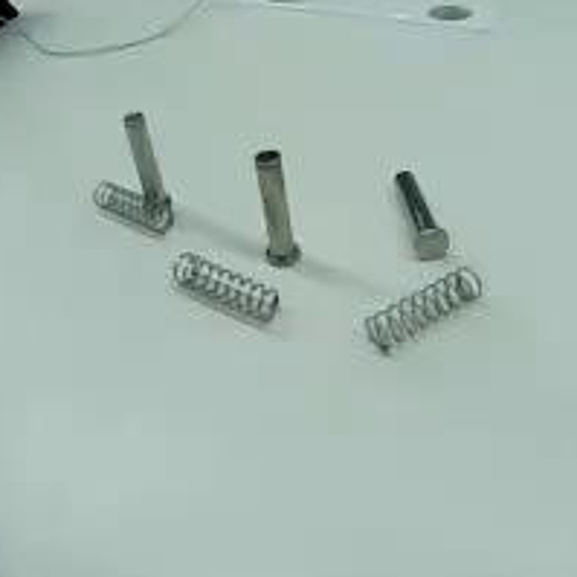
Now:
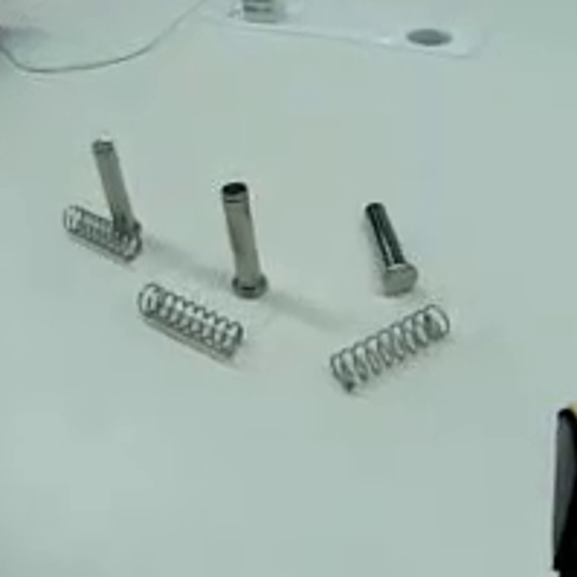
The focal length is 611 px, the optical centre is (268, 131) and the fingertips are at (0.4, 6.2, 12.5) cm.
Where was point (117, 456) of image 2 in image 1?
[153, 426]
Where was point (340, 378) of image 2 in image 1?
[375, 341]
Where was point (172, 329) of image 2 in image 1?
[208, 297]
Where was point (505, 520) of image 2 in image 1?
[541, 482]
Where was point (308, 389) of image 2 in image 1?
[343, 354]
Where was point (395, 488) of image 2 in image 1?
[432, 450]
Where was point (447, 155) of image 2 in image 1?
[472, 124]
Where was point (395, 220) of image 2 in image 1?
[424, 187]
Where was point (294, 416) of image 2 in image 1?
[328, 381]
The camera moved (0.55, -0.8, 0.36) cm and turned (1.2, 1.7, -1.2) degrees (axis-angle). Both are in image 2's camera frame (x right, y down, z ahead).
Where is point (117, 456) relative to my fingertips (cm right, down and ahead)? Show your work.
Same point in image 1: (153, 426)
Lens distortion: too large to triangulate
Depth ≈ 20.6 cm
Right of the camera ≈ -5.8 cm
Down from the camera ≈ 12.5 cm
From the fingertips = (right, down, depth) − fingertips = (-5.8, 12.5, 20.6) − (0.4, 6.2, 12.5) = (-6.2, 6.3, 8.1) cm
Between the fingers? no
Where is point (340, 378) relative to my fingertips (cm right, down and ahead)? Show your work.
Same point in image 1: (375, 341)
Lens distortion: too large to triangulate
Depth ≈ 22.9 cm
Right of the camera ≈ 2.9 cm
Down from the camera ≈ 9.9 cm
From the fingertips = (right, down, depth) − fingertips = (2.9, 9.9, 22.9) − (0.4, 6.2, 12.5) = (2.5, 3.7, 10.4) cm
Between the fingers? no
